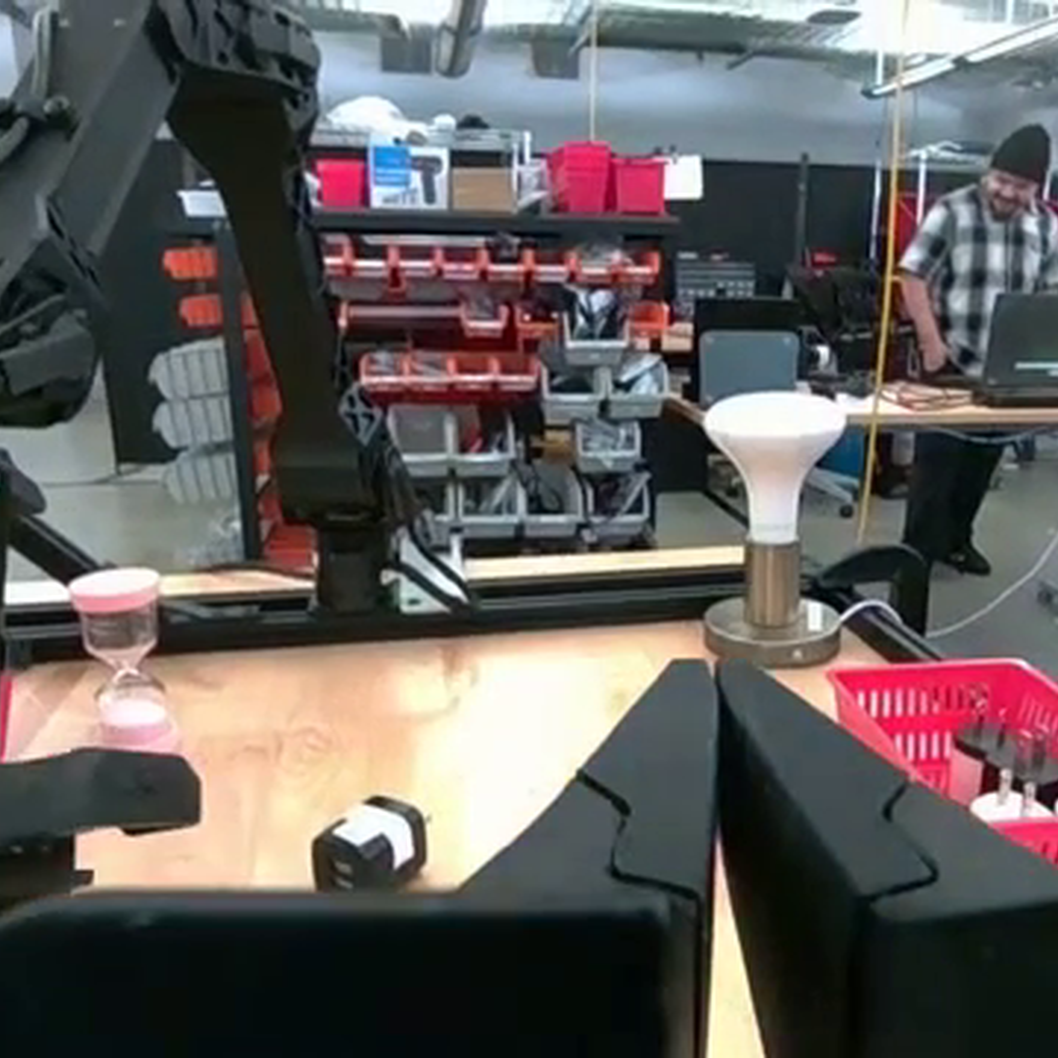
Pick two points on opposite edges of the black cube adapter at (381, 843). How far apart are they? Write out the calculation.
Real size: about 4.6 cm
Edge pixels: (312, 843), (424, 843)
Apparent size = 424 - 312 = 112 px
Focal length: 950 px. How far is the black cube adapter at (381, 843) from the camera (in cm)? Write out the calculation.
Distance from the camera = focal length * real size / apparent size = 950 * 4.6 / 112 = 39.0 cm
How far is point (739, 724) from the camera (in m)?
0.09
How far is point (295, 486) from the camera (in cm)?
64.3
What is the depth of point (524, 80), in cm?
445.3
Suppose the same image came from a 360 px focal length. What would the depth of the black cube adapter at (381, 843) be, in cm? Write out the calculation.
Distance from the camera = focal length * real size / apparent size = 360 * 4.6 / 112 = 14.8 cm
